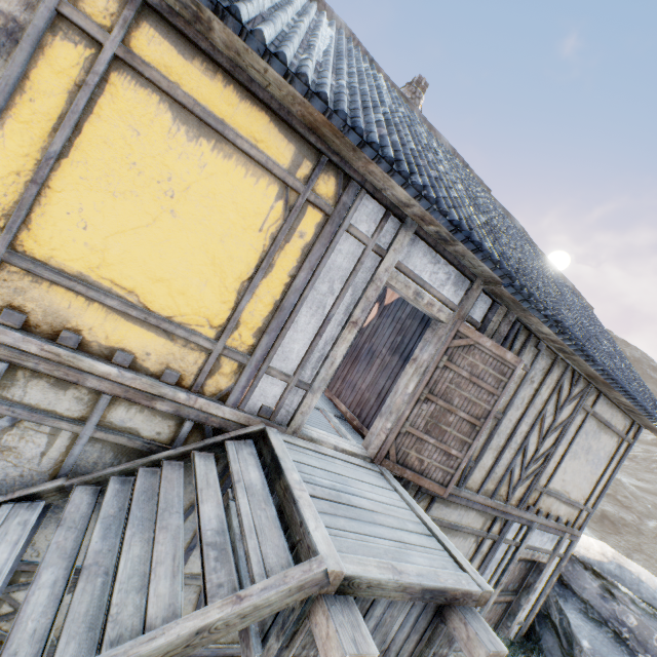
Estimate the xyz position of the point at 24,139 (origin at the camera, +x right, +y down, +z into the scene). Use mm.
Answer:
(-2231, -1388, 2408)

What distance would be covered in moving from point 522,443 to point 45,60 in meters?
7.49

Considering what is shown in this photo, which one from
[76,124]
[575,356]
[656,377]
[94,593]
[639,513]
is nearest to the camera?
[94,593]

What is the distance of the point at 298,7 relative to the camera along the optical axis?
4047 mm

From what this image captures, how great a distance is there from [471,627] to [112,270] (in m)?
4.08

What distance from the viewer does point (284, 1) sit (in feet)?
12.5

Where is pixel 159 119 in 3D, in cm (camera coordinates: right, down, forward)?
(-138, -171, 269)

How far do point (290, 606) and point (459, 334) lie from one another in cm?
343

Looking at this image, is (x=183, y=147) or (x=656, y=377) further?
(x=656, y=377)

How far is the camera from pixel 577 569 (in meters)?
8.17

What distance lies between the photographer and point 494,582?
651 cm

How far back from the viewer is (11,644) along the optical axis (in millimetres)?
1775

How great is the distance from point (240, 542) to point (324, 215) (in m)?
3.25

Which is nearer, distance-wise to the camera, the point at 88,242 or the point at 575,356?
the point at 88,242

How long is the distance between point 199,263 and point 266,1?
241cm

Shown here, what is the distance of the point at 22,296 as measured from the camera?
262 centimetres

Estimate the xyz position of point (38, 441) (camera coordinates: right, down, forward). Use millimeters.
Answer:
(-2535, 991, 2871)

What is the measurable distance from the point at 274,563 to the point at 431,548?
5.53 ft

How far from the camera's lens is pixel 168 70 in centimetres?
264

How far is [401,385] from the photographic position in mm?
4574

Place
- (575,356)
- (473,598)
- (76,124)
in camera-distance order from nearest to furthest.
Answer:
(76,124) → (473,598) → (575,356)

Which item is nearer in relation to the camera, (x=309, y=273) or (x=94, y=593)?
(x=94, y=593)

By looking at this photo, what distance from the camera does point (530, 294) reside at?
3.96 meters
